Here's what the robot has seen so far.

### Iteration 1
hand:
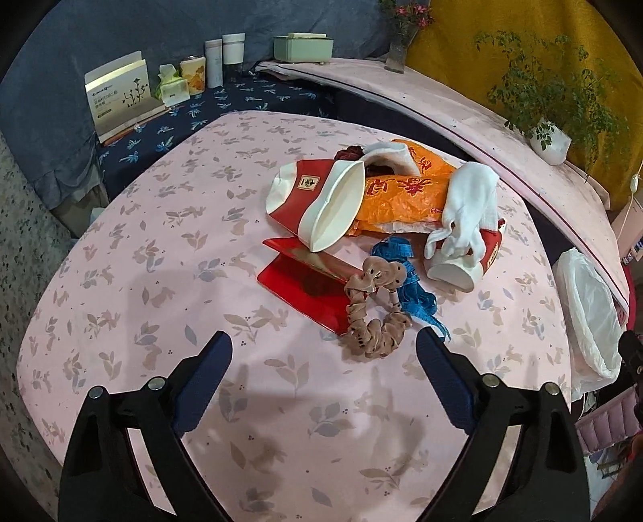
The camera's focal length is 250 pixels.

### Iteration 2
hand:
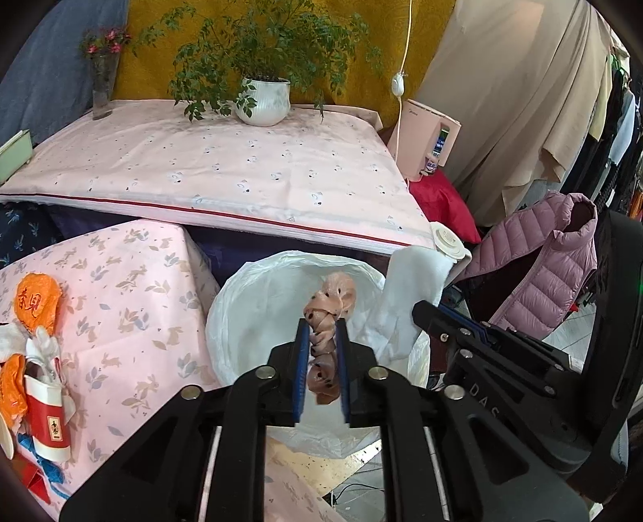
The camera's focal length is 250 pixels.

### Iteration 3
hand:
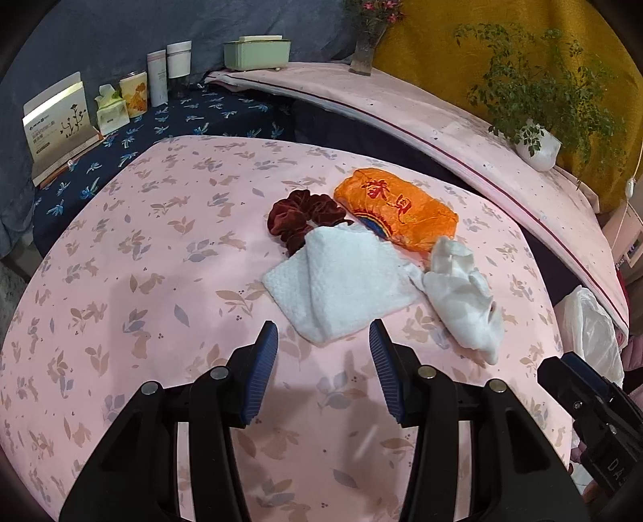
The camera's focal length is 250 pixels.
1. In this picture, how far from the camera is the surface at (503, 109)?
0.43 m
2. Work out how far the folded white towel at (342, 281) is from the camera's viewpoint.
0.16 m
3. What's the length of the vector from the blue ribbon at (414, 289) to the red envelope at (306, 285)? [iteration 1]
0.09 m
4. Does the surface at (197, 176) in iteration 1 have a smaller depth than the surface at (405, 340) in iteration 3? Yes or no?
no
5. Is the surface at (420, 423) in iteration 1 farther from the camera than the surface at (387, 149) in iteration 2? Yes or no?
no
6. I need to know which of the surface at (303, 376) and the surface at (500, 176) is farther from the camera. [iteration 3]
the surface at (500, 176)
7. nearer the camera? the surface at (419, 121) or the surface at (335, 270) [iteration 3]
the surface at (335, 270)
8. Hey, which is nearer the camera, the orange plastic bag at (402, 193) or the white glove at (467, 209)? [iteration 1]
the white glove
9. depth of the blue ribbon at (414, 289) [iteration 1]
0.20 m
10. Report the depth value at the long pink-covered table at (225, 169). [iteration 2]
0.41 m
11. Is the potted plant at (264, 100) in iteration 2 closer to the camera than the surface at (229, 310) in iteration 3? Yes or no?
no
